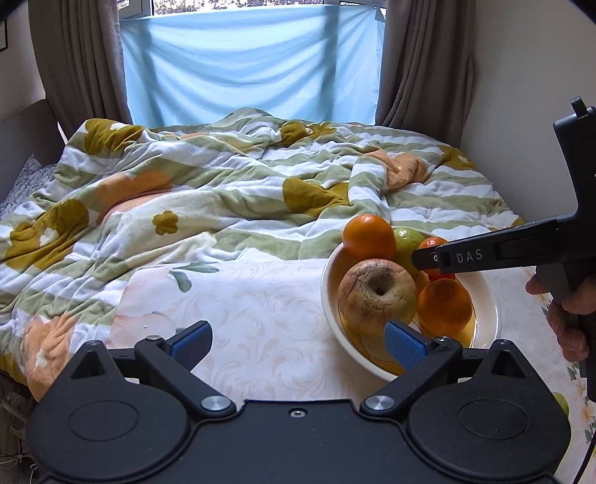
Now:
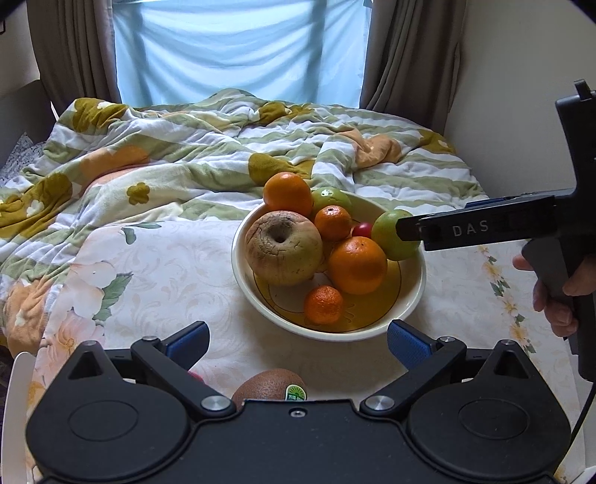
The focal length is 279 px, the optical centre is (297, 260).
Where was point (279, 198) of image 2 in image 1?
[366, 245]
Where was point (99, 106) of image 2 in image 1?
[112, 128]
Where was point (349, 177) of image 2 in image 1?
[384, 200]
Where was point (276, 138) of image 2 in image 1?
[302, 160]
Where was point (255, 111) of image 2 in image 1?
[276, 131]
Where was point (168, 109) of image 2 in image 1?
[183, 130]
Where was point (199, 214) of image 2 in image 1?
[236, 245]
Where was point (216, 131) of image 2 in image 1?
[241, 154]
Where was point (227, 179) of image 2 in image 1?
[261, 206]
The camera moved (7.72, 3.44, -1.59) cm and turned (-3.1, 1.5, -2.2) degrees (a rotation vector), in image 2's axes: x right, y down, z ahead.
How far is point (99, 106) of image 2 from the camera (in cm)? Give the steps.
In image 1: (112, 128)
Lens distortion: too large to triangulate
Depth by eye ≈ 69.9 cm
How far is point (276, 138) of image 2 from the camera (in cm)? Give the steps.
In image 1: (302, 160)
Lens distortion: too large to triangulate
Depth by eye ≈ 86.3 cm
